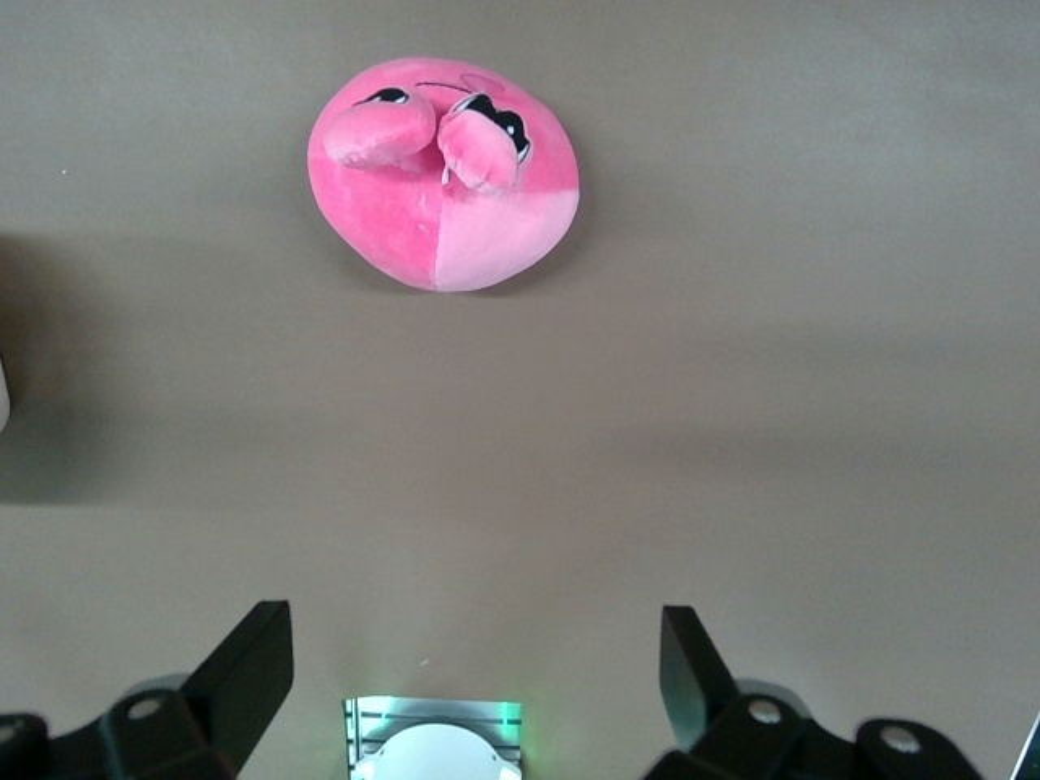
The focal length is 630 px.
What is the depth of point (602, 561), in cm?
63.2
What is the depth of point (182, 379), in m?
0.569
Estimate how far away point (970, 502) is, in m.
0.610
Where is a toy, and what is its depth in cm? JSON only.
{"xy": [446, 171], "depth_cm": 36.8}
